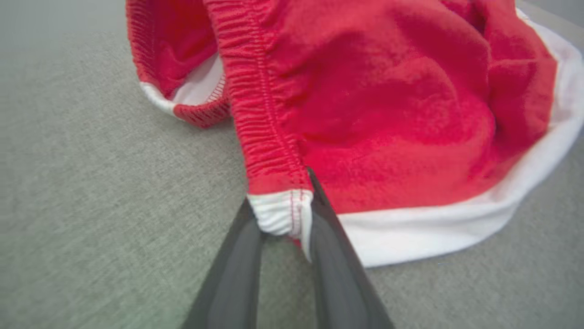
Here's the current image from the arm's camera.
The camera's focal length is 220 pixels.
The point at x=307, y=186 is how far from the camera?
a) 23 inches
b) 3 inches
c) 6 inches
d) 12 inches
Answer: b
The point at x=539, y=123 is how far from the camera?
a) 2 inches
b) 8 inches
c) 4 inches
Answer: c
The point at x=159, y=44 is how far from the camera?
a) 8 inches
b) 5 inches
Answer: b
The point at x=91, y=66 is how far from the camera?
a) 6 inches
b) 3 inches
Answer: a
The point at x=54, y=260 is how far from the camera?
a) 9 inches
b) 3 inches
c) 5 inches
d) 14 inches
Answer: b
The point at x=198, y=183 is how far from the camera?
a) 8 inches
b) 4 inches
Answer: b
